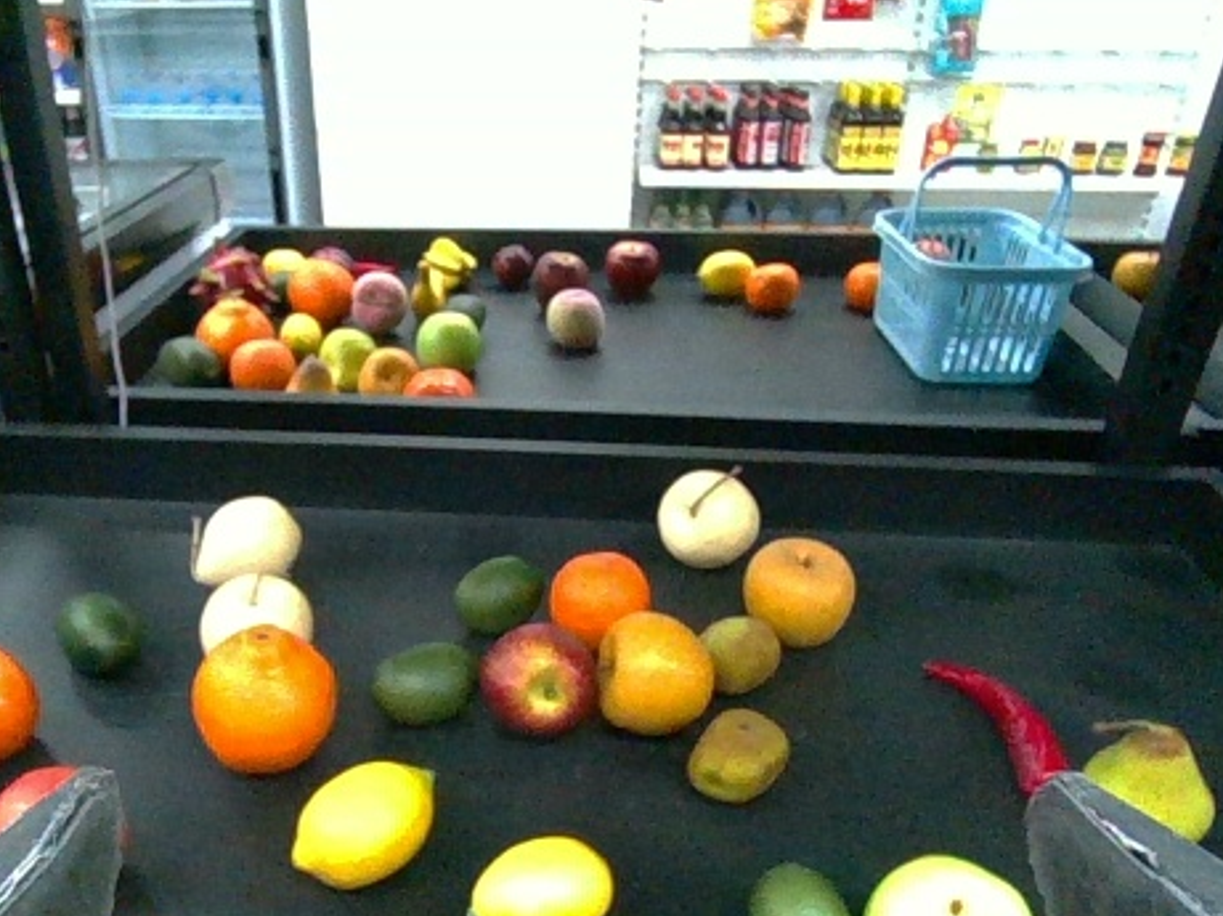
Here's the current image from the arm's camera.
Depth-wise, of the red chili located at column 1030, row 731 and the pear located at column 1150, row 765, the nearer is the pear.
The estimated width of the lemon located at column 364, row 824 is 7.4 centimeters.
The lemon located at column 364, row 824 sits 61.2 centimeters from the camera.
